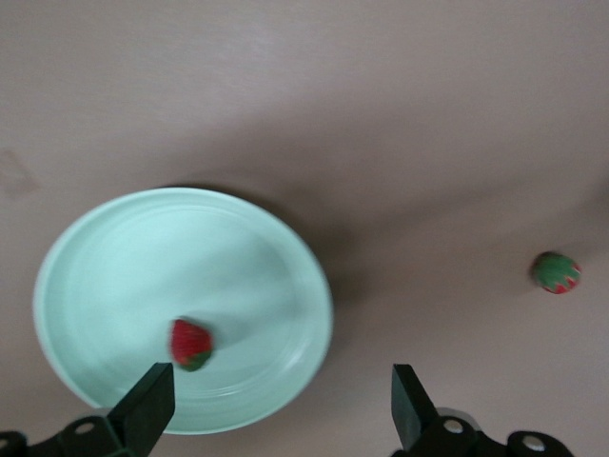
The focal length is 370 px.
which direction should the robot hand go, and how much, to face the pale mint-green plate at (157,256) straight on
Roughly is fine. 10 centimeters left; 4 centimeters up
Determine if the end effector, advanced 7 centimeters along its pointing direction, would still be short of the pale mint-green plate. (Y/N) Y
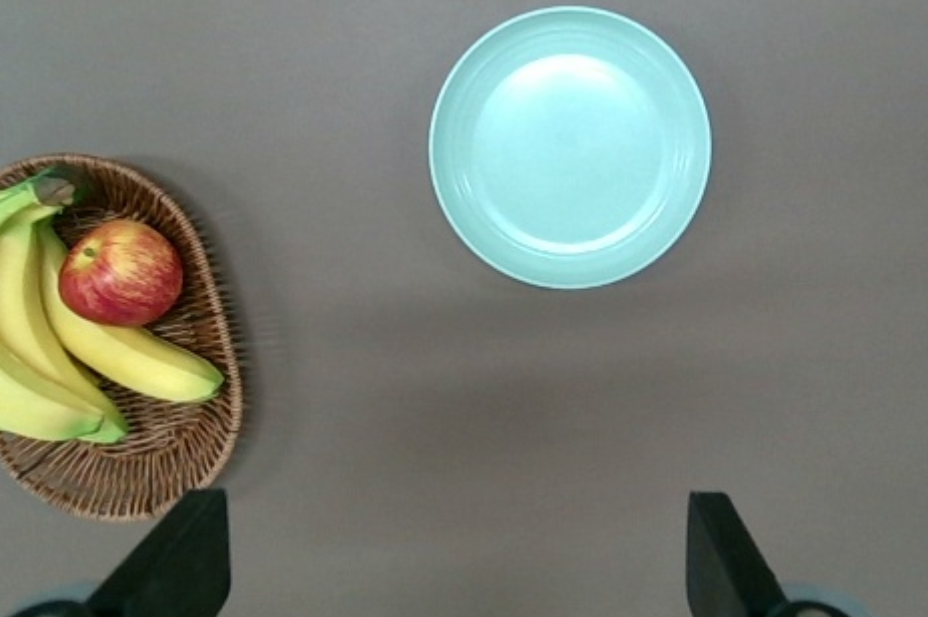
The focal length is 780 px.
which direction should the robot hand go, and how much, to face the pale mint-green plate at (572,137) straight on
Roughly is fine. 5 centimeters right; 8 centimeters up
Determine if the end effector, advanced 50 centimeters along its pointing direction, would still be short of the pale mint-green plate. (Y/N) N
